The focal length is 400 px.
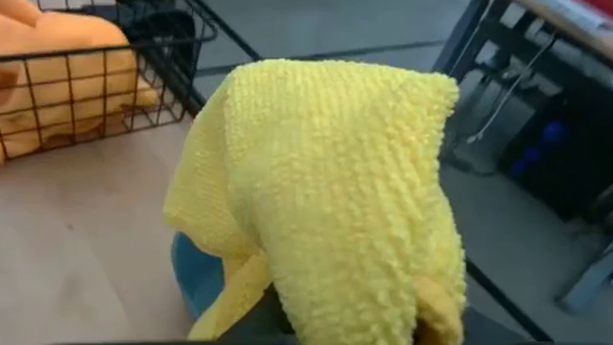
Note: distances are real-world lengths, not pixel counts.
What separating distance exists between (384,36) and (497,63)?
0.849 meters

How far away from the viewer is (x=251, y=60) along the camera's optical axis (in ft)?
7.312

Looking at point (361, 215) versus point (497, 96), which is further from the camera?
point (497, 96)

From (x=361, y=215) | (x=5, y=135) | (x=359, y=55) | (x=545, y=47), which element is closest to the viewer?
(x=361, y=215)

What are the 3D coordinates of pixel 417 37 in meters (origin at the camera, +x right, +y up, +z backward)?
(0.883, 1.067, -3.179)

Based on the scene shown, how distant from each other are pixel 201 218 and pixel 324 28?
2.853 meters

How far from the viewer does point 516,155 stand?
2.206m

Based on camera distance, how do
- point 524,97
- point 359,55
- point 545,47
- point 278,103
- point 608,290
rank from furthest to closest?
1. point 359,55
2. point 524,97
3. point 545,47
4. point 608,290
5. point 278,103

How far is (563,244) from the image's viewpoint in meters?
1.950

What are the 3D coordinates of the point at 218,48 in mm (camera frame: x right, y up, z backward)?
(-484, 681, -2222)

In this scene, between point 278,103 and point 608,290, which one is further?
point 608,290

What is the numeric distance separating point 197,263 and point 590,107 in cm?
223.8

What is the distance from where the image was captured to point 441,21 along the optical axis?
357.7 centimetres

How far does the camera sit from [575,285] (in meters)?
1.700

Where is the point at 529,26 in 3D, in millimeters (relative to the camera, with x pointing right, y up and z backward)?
(1181, 774, -2115)

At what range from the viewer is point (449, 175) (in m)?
2.070

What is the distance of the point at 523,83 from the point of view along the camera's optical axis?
2352 mm

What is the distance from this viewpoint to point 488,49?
2521mm

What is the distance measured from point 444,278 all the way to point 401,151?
0.074 feet

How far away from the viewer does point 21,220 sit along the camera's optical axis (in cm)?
32.8

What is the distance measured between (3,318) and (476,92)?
298.3 centimetres

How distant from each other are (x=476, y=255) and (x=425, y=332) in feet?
6.041

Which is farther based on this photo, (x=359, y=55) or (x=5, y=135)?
(x=359, y=55)
